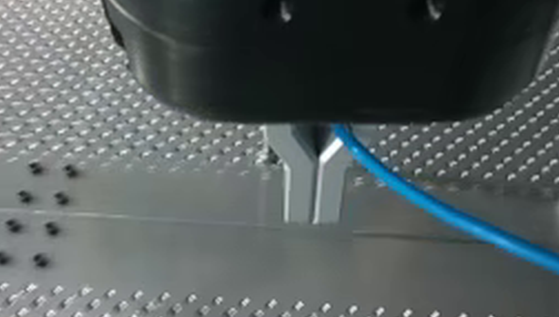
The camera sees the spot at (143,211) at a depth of 0.548m.
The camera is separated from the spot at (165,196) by 0.559m.
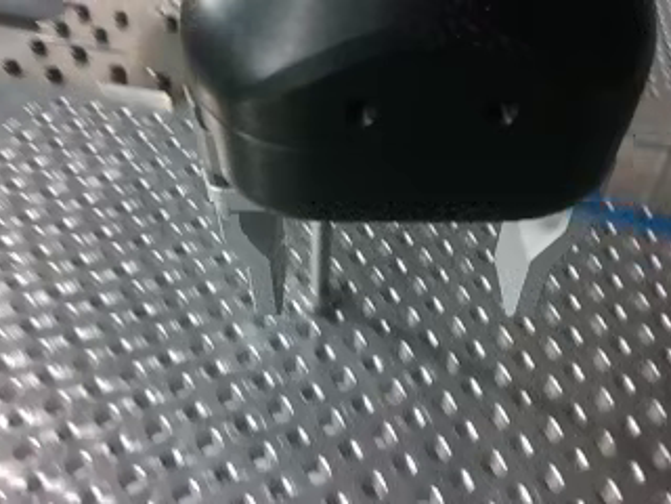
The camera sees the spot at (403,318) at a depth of 0.277m.
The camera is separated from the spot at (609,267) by 0.306m.
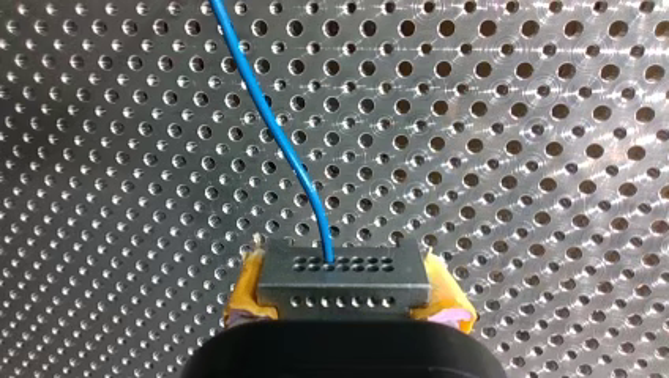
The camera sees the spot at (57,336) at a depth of 0.387m.
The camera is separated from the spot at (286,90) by 0.272m.
